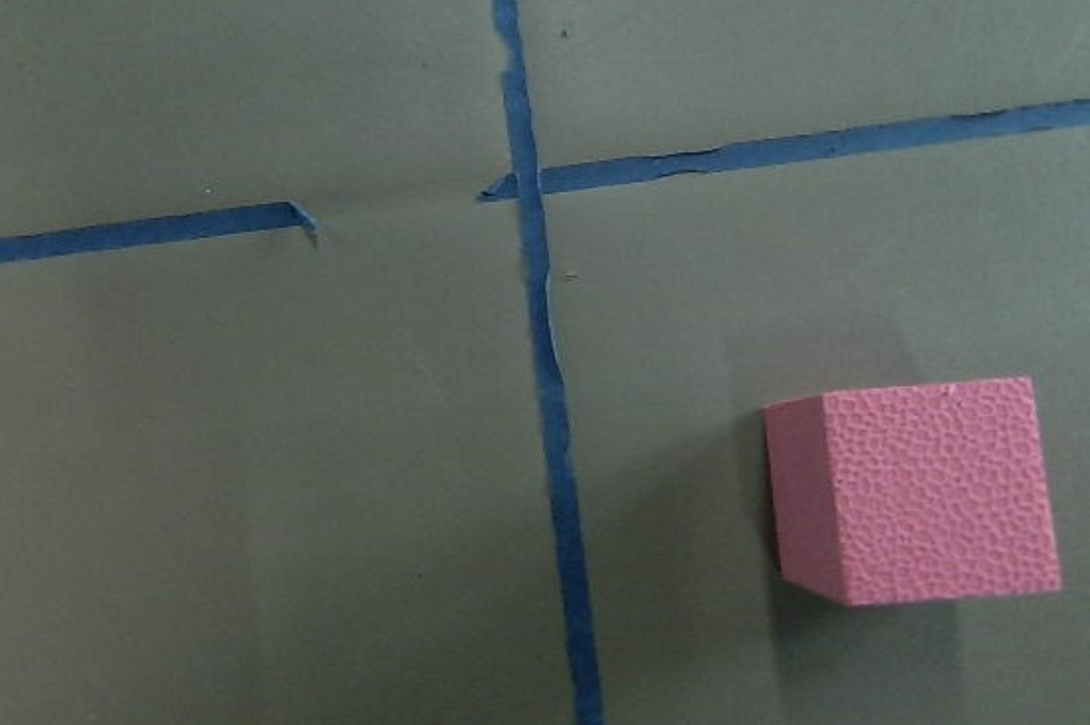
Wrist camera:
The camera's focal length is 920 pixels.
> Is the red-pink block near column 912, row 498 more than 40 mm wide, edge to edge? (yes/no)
Yes.
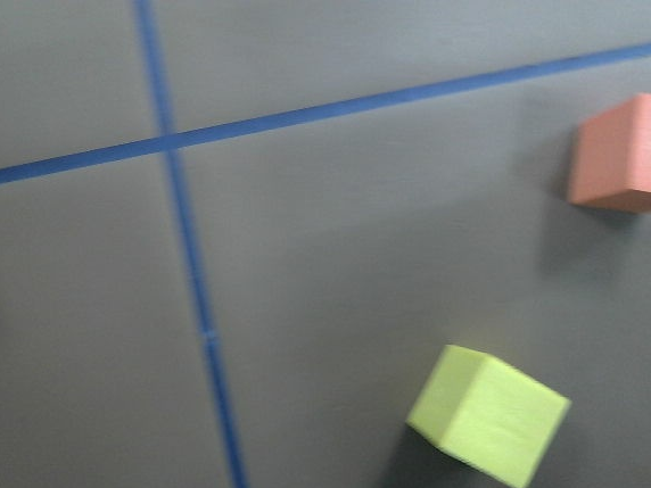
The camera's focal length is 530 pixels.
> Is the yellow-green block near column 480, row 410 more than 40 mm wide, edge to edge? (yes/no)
Yes.
